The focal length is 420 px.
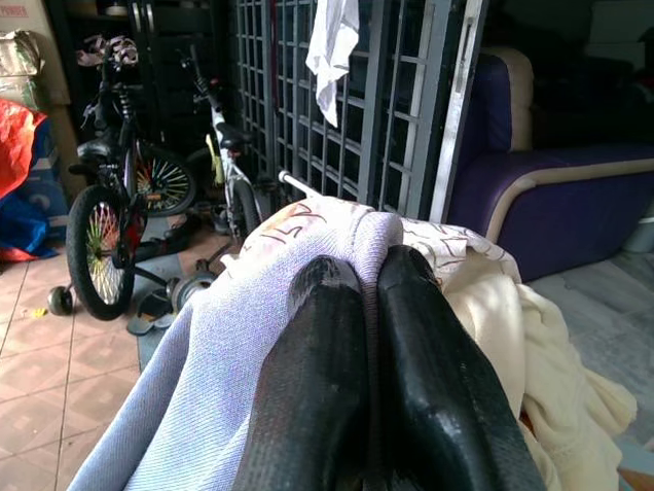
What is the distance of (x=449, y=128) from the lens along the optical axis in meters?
1.094

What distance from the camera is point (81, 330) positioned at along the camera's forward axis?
1.361 m

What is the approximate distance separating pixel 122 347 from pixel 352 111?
3.314 ft

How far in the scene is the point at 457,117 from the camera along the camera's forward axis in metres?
1.075

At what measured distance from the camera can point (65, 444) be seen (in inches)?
40.84

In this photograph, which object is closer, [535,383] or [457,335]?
[457,335]

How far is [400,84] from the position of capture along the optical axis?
109.6 cm

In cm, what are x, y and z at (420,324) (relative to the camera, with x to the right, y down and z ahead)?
(1.5, 1.3, 6.7)

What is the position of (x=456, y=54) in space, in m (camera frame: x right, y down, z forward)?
(0.318, -0.472, 1.025)

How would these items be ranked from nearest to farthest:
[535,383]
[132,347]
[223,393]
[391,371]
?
[391,371] → [223,393] → [535,383] → [132,347]

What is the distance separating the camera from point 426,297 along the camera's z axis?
72 mm

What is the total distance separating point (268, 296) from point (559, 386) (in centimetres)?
17.7

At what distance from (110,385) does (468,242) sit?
4.050 feet

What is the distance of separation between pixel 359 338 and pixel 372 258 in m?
0.026

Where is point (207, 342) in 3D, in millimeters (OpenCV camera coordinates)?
(-33, 26, 114)

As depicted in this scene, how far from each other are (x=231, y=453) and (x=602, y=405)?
223 mm

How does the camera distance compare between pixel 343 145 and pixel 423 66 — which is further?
pixel 343 145

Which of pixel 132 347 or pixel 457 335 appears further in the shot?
pixel 132 347

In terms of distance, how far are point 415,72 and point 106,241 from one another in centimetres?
109.1

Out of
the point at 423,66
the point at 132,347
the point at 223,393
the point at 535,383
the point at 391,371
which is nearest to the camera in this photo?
the point at 391,371

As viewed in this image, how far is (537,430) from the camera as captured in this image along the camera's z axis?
198mm

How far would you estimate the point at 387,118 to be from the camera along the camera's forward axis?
1142 mm

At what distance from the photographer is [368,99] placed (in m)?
1.121
